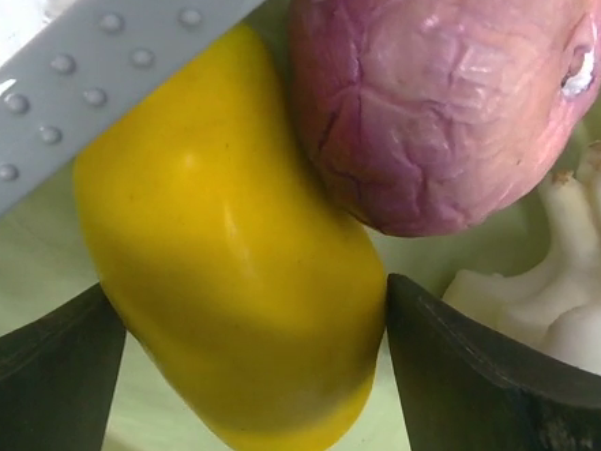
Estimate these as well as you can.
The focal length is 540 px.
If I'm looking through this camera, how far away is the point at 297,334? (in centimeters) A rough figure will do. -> Close to 11 cm.
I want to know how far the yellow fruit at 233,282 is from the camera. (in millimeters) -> I'd estimate 101 mm.
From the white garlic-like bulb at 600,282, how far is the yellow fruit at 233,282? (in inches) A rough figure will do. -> Roughly 4 in.
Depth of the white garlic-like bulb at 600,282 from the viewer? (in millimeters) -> Around 143 mm.
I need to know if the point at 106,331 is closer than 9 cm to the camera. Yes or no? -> No.
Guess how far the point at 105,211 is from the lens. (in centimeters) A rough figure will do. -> Looks like 10 cm.
